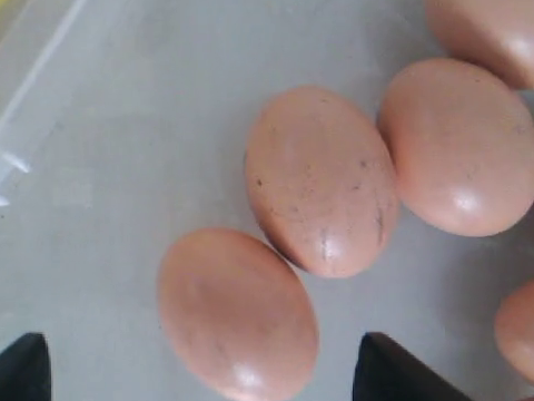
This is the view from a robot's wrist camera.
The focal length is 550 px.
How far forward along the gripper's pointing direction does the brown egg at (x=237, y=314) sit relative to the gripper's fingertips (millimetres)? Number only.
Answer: 28
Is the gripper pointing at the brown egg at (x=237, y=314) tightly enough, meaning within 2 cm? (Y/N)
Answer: Y
